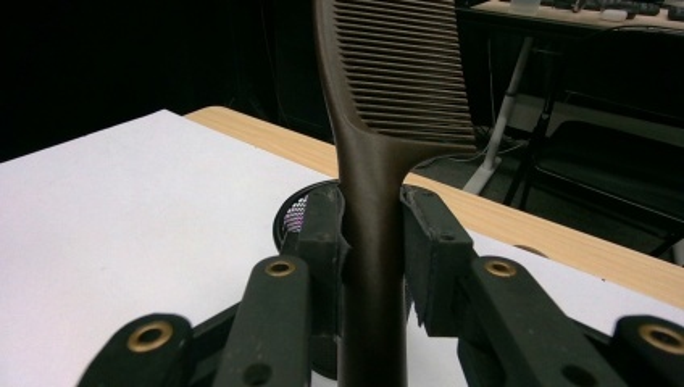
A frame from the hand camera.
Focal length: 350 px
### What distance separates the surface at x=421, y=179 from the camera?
449 mm

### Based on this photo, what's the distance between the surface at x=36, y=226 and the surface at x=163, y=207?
110 mm

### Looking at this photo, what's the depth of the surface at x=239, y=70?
1407 mm

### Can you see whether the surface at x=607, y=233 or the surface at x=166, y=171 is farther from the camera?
the surface at x=607, y=233

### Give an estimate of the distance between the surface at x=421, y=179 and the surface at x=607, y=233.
1291 mm

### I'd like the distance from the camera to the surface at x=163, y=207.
358 mm

